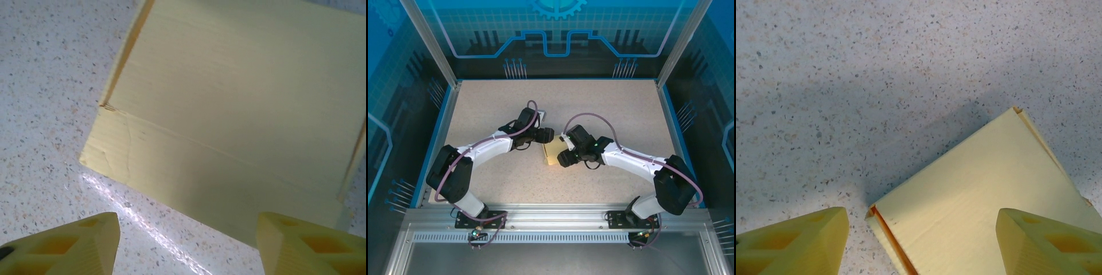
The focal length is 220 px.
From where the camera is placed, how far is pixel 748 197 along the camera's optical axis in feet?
0.527

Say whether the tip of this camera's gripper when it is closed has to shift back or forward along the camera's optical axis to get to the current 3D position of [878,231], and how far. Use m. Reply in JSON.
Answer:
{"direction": "forward", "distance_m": 0.052}

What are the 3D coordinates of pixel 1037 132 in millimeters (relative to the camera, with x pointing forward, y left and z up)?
(191, -102, 4)

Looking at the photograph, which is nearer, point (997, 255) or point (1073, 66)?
point (997, 255)

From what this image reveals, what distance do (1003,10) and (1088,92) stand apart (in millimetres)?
149

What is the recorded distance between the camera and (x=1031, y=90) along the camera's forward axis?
0.256m

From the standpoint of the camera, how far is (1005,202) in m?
0.166

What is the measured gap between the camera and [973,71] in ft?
0.784

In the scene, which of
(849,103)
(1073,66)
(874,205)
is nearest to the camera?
(874,205)

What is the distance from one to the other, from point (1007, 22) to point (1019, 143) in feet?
0.557

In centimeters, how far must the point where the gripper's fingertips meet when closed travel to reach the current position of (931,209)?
6.1

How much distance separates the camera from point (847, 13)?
213 millimetres

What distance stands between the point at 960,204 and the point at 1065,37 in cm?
27.6

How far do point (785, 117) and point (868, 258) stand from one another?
0.130 m

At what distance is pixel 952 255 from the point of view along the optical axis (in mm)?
147

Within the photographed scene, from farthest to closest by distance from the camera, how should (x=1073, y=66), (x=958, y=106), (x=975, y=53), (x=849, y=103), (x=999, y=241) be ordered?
(x=1073, y=66) > (x=975, y=53) > (x=958, y=106) > (x=849, y=103) > (x=999, y=241)

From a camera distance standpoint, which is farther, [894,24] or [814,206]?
[894,24]

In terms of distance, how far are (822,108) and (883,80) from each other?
0.059m

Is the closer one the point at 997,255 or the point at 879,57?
the point at 997,255

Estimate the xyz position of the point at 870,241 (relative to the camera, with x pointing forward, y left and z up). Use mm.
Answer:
(176, 39, -82)

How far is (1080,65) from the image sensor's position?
28.7 cm

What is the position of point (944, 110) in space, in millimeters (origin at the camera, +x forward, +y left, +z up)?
(219, -25, 26)

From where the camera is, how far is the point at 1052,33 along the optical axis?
28.6 cm

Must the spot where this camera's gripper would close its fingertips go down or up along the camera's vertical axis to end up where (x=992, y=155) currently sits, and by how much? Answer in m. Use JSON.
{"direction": "up", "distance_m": 0.020}

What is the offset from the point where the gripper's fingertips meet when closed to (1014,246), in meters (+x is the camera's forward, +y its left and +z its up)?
(-0.016, -0.032, -0.004)

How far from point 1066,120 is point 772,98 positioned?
0.305 metres

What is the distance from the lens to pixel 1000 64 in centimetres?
25.1
